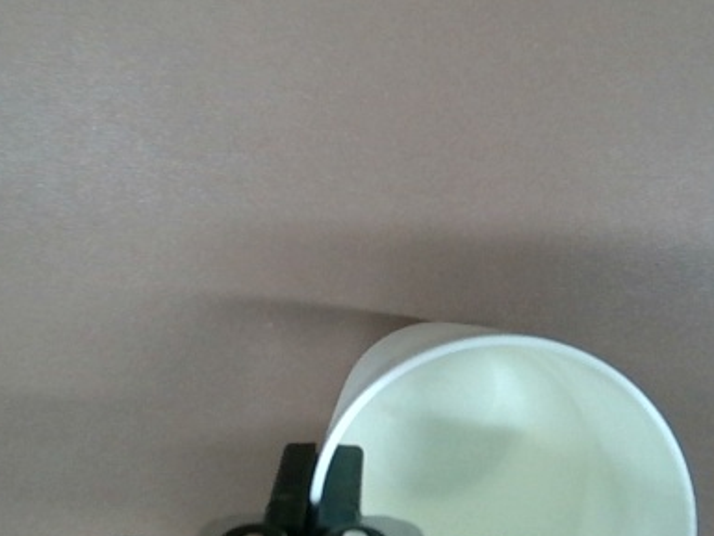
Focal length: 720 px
Any idea how far the point at (572, 273) is from the point at (97, 529)? Answer in a sentence. Taking depth into account, the point at (572, 273) and the point at (97, 529) are 16.6 centimetres apart.
Estimate the true distance between the point at (51, 193) and the point at (49, 73). Answer in a sentence. From the point at (51, 193) to the point at (49, 73) it is 3.6 centimetres.
Can you measure the point at (672, 308) to the point at (108, 457)? Answer in a sentence. The segment joining the point at (672, 308) and the point at (108, 457) has a length of 18.1 centimetres.
Looking at this photo, what's the depth of the point at (51, 193)? Answer in a sentence. The image puts the point at (51, 193) at a depth of 21.4 centimetres.
